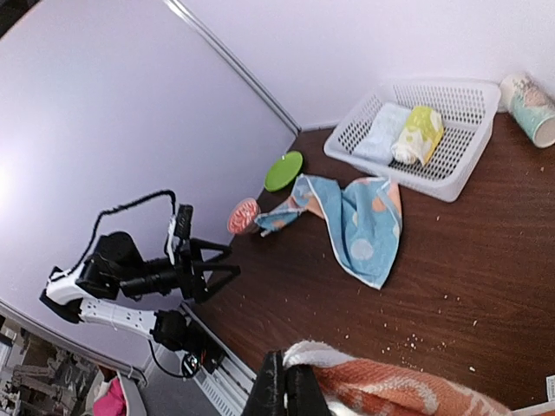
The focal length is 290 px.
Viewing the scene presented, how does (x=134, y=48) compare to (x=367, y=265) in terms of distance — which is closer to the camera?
(x=367, y=265)

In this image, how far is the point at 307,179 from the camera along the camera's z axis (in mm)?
767

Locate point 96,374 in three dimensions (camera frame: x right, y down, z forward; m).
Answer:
(-0.790, 0.719, 0.938)

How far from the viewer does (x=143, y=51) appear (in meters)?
0.718

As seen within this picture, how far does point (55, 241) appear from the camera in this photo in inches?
24.17

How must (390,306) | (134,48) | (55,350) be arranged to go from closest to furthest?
1. (390,306)
2. (134,48)
3. (55,350)

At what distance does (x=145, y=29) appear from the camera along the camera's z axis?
70.8cm

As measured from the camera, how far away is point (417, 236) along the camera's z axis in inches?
19.47

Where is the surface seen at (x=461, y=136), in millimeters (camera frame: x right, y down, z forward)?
(384, -149, 536)

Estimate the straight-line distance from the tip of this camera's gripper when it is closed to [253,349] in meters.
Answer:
0.556

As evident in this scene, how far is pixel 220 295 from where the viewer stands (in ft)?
2.526

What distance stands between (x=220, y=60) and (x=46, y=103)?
1.845 feet

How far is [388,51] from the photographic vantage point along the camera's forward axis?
592mm

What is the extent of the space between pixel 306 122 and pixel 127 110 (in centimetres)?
60.6

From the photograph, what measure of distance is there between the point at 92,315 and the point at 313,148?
77.1 cm

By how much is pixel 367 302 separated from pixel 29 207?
82.5 centimetres

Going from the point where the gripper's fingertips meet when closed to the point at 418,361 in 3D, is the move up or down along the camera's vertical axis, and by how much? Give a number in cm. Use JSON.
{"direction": "down", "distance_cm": 17.7}

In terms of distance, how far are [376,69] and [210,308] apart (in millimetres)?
768

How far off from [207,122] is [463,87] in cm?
71.6

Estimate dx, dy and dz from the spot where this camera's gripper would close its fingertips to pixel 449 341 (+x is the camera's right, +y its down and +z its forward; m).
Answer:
(0.244, 0.144, 0.258)

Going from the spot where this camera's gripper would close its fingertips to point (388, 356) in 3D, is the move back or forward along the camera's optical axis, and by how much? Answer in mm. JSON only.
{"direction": "forward", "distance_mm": 309}

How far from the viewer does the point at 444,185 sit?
1.298 feet

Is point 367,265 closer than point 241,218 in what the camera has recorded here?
Yes

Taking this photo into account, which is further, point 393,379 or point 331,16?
point 331,16

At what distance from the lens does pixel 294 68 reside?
31.94 inches

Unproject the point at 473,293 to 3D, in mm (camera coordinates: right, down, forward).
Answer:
(290, 132, 366)

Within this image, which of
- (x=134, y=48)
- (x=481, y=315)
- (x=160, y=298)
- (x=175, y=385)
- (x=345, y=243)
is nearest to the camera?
(x=481, y=315)
